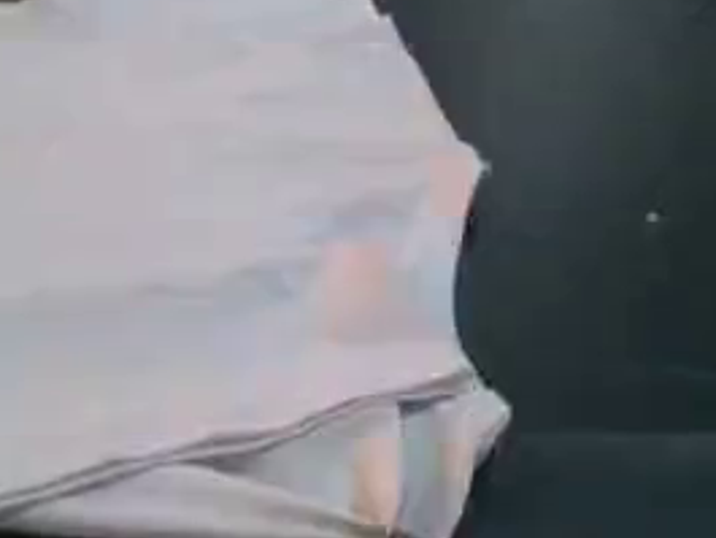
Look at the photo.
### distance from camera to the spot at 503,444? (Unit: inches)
11.3

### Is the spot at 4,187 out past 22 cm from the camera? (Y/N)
Y

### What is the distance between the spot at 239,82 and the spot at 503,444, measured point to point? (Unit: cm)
27.3

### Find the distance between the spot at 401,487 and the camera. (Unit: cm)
25.1

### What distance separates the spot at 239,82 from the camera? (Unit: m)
0.483

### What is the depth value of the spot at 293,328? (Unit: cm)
31.2

